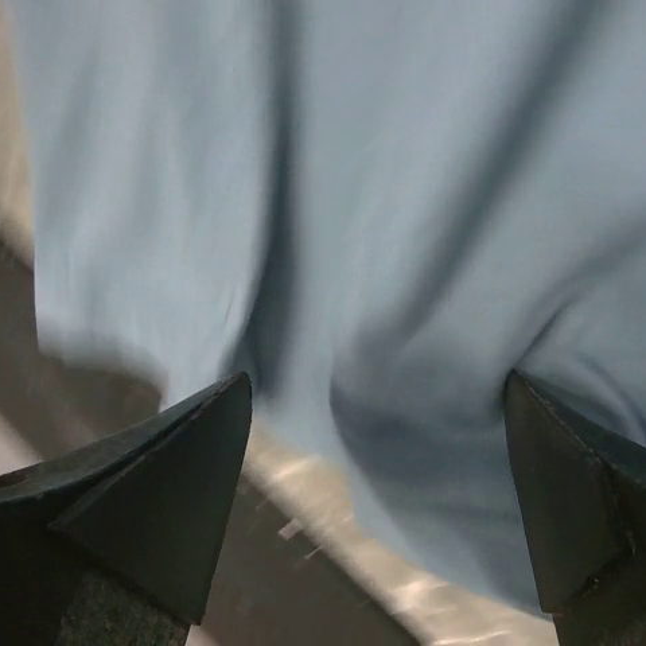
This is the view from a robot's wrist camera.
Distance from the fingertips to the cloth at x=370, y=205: 52 millimetres.
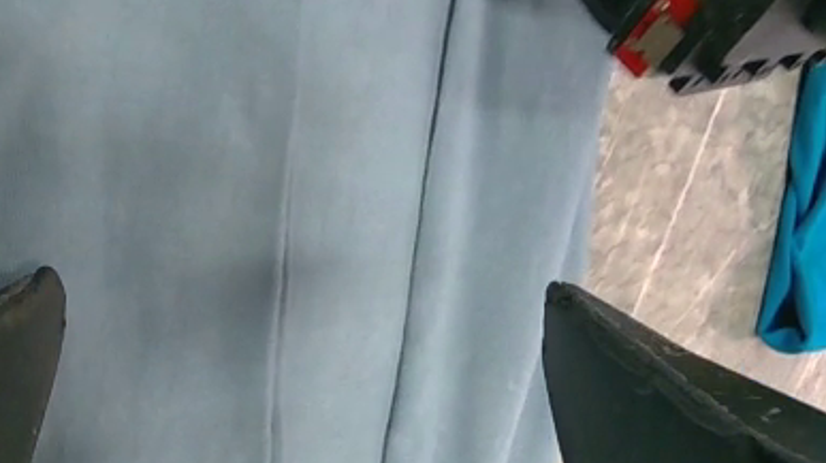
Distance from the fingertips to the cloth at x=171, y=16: 65 millimetres.
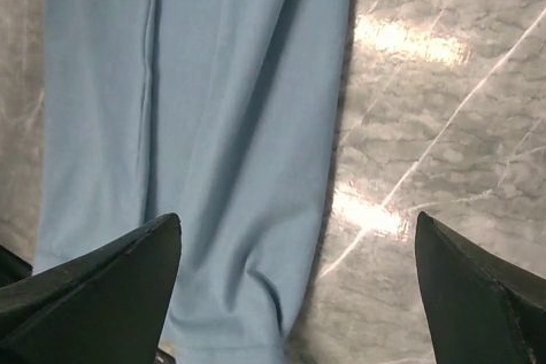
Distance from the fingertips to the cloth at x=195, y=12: 206 millimetres.
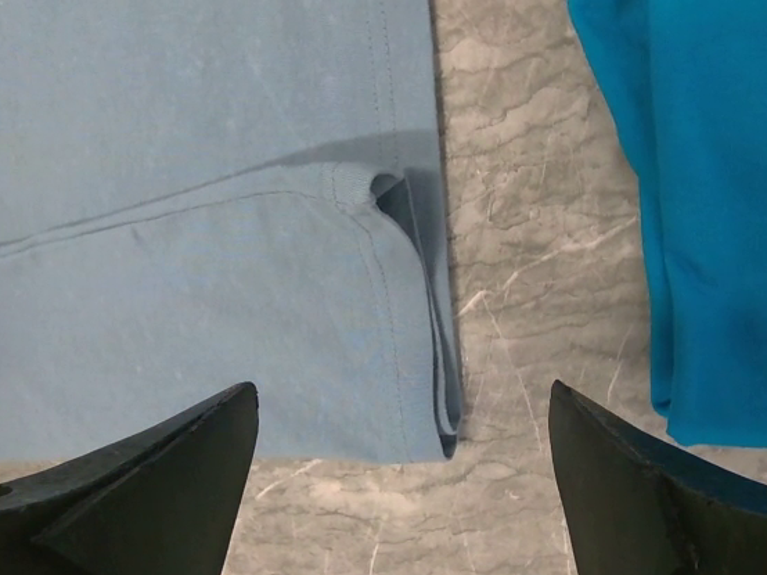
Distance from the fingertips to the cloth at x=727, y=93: 126 millimetres.
